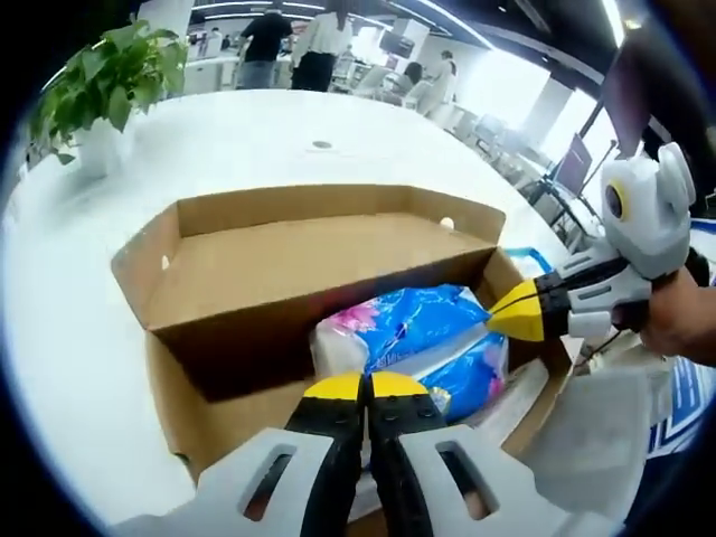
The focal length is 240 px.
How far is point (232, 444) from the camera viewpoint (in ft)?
0.382

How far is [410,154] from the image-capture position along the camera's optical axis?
0.541m

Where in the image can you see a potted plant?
(100, 91)

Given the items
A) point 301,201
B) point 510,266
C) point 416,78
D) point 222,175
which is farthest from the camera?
point 416,78

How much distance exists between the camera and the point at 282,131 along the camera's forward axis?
1.423 feet

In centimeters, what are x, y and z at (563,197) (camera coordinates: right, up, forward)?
(71.8, 25.3, 61.3)

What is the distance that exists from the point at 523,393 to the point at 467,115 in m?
5.126

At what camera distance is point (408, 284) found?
0.568ft

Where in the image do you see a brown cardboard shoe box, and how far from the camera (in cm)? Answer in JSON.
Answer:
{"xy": [336, 207], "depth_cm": 27.5}

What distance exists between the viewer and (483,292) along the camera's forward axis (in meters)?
0.241

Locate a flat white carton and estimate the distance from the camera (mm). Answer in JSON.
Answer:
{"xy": [519, 385], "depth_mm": 152}

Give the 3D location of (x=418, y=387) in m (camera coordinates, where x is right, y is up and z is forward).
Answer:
(0.021, -0.049, 0.085)

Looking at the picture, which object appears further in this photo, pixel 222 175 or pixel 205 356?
pixel 222 175

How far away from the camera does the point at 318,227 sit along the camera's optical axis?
0.764 feet

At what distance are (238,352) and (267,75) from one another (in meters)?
2.851

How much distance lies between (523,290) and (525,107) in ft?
16.697

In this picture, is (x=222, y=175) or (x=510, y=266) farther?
(x=222, y=175)

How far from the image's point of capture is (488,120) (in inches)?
138.83

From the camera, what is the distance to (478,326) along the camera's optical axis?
15.2 centimetres

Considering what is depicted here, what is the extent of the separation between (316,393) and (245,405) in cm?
11.1
